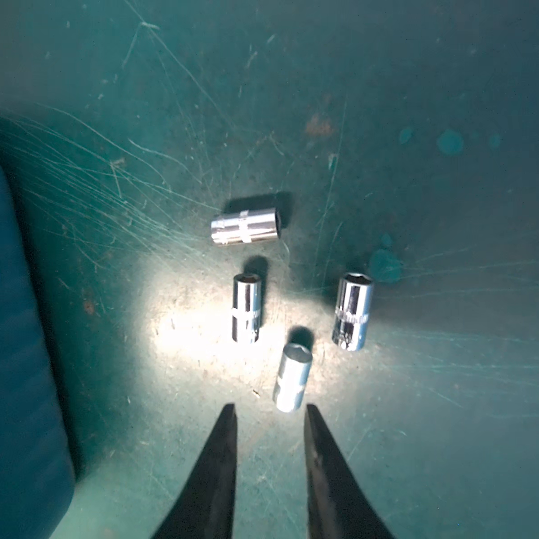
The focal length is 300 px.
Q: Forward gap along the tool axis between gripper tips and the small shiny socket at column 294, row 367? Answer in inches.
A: 1.1
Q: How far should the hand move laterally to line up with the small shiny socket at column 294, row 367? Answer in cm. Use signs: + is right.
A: +1.3
